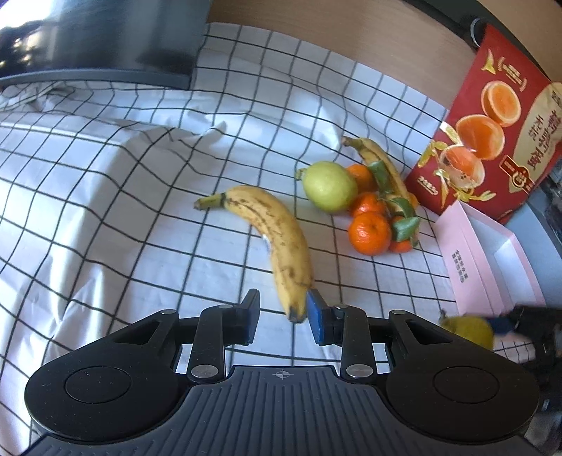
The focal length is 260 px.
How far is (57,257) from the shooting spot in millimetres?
160

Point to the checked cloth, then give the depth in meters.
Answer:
[140,218], 0.225 meters

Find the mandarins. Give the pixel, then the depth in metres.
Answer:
(370,233), 0.262 metres

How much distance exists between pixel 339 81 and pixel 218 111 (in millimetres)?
197

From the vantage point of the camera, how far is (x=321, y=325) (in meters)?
0.102

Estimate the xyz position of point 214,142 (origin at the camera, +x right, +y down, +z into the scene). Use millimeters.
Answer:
(-88, -118, 327)

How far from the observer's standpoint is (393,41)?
0.304m

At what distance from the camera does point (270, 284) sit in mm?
229

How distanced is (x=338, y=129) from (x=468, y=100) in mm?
218

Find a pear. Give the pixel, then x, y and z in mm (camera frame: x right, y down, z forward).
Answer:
[328, 185], at (52, -50, 282)

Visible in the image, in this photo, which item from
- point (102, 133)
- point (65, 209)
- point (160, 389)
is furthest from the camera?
point (102, 133)

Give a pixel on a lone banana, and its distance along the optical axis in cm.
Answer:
(274, 239), 22.7 cm

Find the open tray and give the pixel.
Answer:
(492, 263)

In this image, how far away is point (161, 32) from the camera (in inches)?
7.99

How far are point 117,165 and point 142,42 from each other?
0.150 meters

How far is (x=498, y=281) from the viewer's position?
344 mm

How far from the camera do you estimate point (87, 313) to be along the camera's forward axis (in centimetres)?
15.2

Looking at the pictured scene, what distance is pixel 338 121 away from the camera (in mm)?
356

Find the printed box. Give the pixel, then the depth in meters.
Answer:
[492,133], 0.288 meters

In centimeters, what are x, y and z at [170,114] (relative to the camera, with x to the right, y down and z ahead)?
(-15.6, -16.5, 32.0)

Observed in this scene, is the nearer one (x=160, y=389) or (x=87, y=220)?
(x=160, y=389)

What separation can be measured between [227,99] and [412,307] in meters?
0.361
